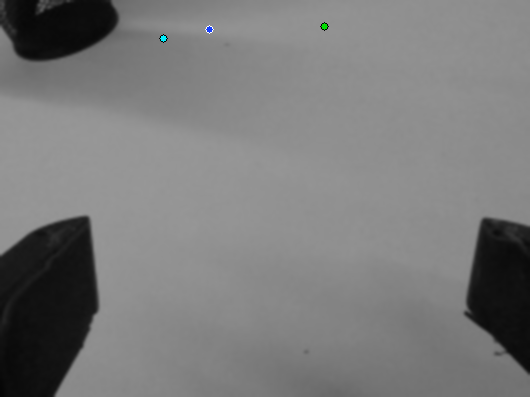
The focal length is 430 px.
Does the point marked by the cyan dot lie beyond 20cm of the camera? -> Yep
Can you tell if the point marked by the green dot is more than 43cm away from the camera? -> Nope
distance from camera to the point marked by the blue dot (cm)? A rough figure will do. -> Roughly 30cm
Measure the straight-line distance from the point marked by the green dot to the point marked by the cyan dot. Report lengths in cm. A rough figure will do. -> Roughly 11cm
